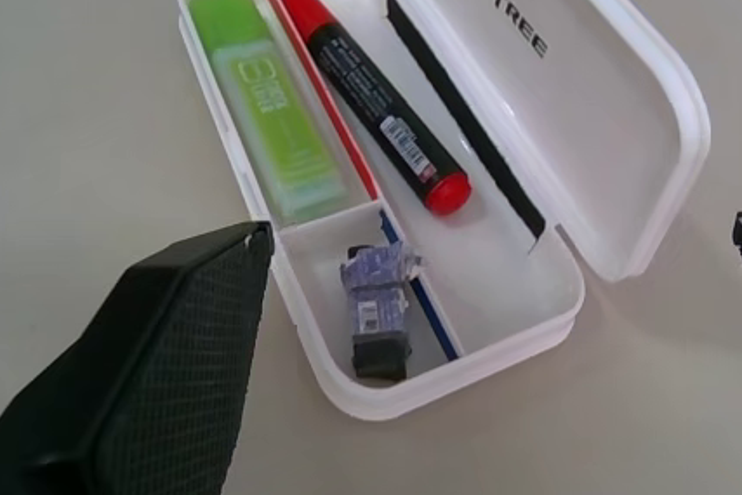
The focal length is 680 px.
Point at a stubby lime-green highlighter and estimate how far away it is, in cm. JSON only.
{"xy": [299, 178], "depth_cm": 22.8}
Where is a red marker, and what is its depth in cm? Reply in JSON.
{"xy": [435, 176], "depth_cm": 23.3}
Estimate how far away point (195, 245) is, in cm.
8.6
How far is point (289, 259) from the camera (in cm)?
21.9
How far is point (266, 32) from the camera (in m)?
0.271
